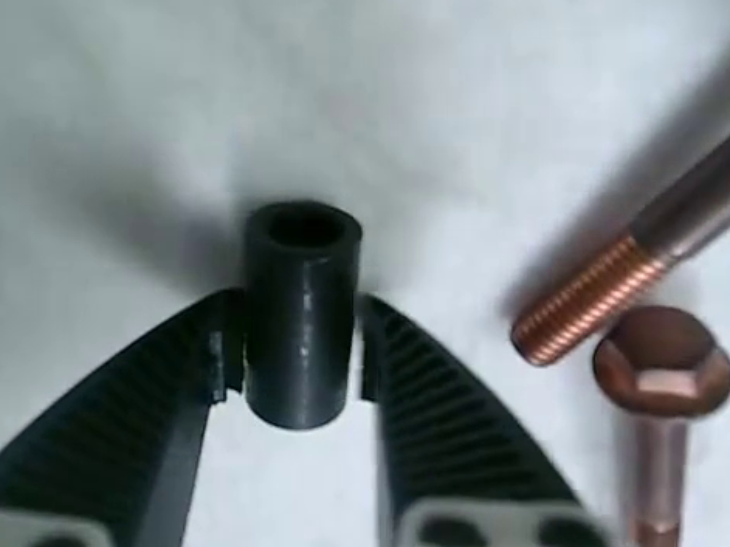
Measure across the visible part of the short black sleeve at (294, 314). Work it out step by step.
Physical size ≈ 1.9 cm
Endpoints: (246, 313), (356, 317)
Size in the image = sqrt((356 - 246)^2 + (317 - 313)^2) = 110 px
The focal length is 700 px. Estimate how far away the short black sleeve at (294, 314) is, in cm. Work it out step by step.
Depth = focal length * physical size / size in the image = 700 * 1.9 / 110 = 12.1 cm
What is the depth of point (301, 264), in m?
0.109
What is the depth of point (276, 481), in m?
0.146
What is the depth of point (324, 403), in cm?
12.5
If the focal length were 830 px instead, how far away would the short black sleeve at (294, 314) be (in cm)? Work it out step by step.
Depth = focal length * physical size / size in the image = 830 * 1.9 / 110 = 14.3 cm
